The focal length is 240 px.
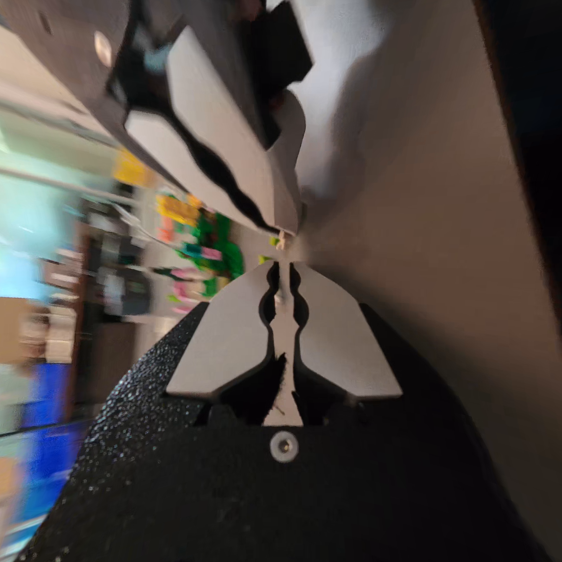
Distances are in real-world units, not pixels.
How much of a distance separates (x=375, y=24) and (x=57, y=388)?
2.10 meters

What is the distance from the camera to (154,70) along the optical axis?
0.333 ft

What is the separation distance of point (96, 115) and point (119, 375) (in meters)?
0.61

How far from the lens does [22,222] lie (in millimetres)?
2981

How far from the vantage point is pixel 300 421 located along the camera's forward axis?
5.45 inches

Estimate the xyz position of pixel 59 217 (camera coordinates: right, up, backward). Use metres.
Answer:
(-3.008, 0.857, -3.232)

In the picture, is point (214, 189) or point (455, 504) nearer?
point (455, 504)

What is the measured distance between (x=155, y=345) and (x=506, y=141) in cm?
13.4

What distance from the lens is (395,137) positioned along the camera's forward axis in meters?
0.11

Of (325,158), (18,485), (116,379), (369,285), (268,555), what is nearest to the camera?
(268,555)

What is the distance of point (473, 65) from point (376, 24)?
2.54 inches

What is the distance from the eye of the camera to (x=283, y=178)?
10.8cm

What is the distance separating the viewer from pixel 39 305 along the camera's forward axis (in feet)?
4.46

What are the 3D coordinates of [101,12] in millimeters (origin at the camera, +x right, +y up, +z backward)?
(-56, 84, -75)

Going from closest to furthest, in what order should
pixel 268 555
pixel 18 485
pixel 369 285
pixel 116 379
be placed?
pixel 268 555, pixel 369 285, pixel 18 485, pixel 116 379

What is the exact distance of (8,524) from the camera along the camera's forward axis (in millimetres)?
319

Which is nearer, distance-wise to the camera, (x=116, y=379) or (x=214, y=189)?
(x=214, y=189)

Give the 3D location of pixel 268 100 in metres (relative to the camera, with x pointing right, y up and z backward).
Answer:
(-0.006, 0.080, -0.106)

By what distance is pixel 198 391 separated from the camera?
64 millimetres

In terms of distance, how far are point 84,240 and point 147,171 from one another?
128.6 centimetres

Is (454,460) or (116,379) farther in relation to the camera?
(116,379)

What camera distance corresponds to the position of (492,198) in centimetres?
8.1

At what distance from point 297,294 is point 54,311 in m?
1.94
